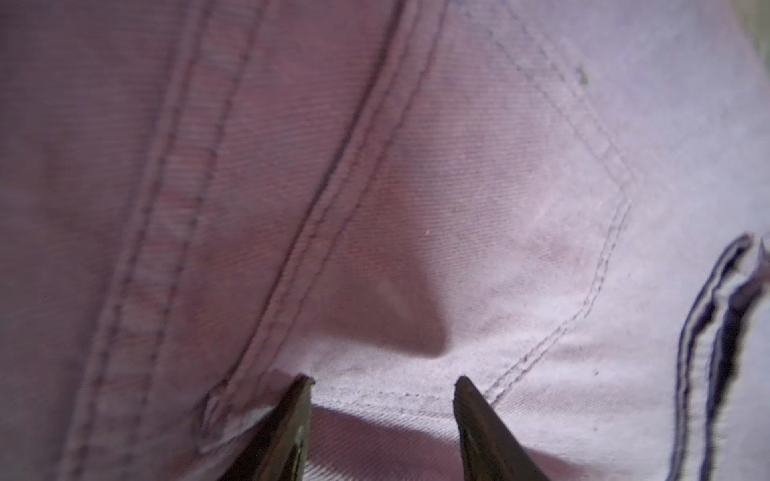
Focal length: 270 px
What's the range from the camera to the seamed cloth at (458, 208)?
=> 93 millimetres.
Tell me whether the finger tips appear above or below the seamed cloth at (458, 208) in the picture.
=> Below.
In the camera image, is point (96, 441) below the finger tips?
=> Yes.
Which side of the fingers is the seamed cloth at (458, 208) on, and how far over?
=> 26 millimetres to the right.
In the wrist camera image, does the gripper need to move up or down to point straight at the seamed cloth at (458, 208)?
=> Up.
